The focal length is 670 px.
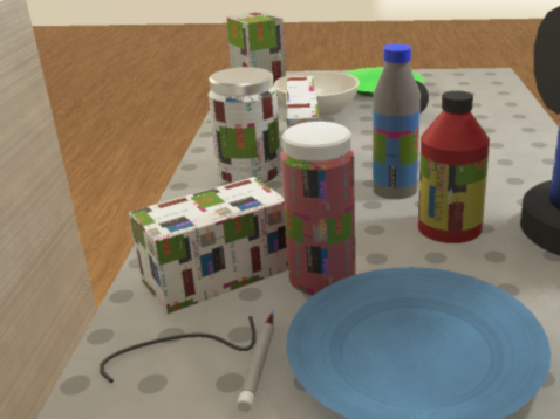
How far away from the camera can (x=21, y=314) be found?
1.237 m

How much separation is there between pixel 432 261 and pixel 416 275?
0.056m

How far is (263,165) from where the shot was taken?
81.1 cm

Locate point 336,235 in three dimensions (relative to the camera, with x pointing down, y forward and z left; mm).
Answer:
(22, 571, -48)

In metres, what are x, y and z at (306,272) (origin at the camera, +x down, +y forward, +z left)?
(0.055, 0.589, -0.023)

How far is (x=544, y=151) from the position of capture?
86.5 centimetres

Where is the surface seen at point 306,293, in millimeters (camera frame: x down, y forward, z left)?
(74, 600, -24)

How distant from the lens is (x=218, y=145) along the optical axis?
81.2 centimetres

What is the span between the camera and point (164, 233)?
1.883ft

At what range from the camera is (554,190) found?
0.648 metres

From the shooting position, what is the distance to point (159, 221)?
594 mm

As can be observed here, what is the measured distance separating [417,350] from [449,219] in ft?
0.593

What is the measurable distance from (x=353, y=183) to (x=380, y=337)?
0.131 m

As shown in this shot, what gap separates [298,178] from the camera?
550mm

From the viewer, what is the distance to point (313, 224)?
0.564 metres
